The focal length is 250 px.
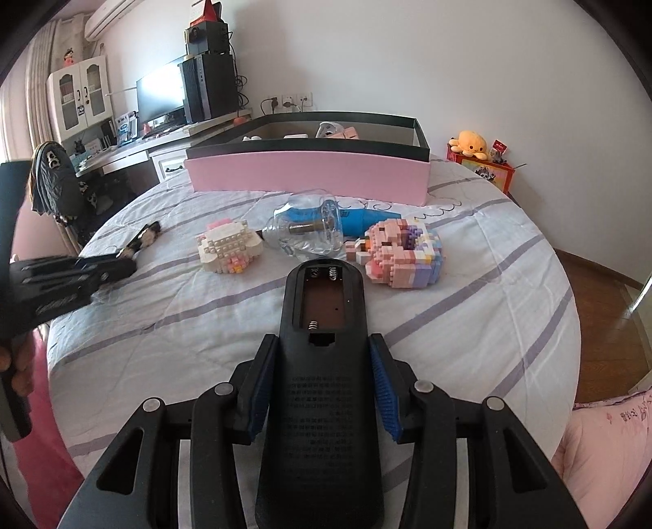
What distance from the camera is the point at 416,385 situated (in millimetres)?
72

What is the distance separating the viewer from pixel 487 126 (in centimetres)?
90.8

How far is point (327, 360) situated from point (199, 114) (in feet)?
4.367

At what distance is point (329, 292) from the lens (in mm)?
126

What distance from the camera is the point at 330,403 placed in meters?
0.083

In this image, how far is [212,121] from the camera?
3.008ft

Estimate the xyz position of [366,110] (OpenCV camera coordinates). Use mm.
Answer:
(233, -858, 1060)

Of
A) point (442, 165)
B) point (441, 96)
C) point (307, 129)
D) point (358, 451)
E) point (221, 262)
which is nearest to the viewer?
point (358, 451)

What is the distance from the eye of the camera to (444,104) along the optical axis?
36.07 inches

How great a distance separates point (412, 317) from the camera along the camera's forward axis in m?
0.128

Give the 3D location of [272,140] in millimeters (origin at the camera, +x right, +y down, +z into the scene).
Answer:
(-48, -137, 218)

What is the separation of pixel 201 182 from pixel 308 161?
0.147 metres

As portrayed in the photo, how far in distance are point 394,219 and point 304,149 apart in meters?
0.121

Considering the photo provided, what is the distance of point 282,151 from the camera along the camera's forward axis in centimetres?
22.4

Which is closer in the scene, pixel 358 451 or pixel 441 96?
pixel 358 451

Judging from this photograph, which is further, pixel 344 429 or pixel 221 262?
pixel 221 262

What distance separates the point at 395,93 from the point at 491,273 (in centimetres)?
124.7

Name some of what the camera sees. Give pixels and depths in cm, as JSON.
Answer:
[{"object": "black remote control", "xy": [322, 366], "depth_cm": 9.5}]
